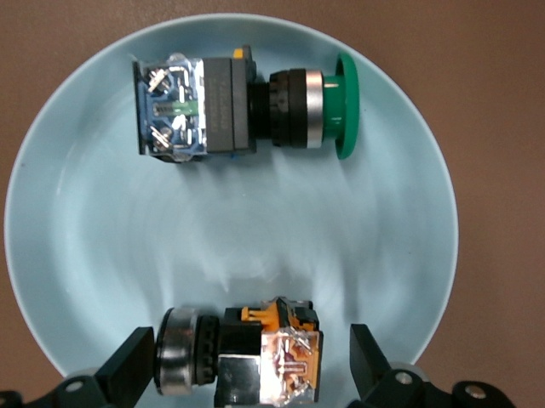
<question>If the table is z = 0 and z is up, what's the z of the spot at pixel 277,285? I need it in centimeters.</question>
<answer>0.0</answer>
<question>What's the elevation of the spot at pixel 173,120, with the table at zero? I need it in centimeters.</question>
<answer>3.1</answer>
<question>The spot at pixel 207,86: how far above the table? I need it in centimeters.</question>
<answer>3.3</answer>
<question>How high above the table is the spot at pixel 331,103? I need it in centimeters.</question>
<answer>3.0</answer>
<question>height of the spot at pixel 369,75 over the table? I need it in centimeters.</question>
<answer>1.8</answer>
